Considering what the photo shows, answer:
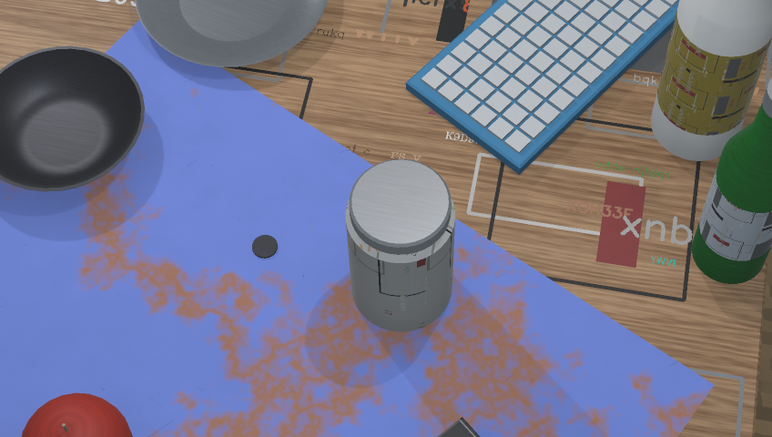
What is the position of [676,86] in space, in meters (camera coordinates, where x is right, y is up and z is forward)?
(0.233, 0.106, 1.207)

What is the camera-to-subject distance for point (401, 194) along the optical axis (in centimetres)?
109.8

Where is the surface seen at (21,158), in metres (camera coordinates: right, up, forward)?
(-0.311, 0.051, 1.281)

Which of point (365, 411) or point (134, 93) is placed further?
point (134, 93)

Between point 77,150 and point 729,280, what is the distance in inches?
21.88

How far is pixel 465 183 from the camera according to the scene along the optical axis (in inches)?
49.90

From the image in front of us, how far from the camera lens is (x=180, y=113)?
1.307 meters

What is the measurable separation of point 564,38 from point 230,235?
0.341m

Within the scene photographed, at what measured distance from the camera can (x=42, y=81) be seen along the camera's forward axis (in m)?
1.311

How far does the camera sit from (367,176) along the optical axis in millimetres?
1106

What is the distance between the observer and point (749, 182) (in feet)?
3.582

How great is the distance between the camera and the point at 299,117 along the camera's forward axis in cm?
130.3

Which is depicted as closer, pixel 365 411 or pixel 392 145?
pixel 365 411

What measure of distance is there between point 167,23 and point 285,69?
11.5 cm

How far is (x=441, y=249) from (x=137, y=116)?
324 mm

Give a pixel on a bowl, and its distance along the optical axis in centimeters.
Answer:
(66, 117), 130.2 centimeters

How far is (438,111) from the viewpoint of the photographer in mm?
1298

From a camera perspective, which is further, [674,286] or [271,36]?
[271,36]
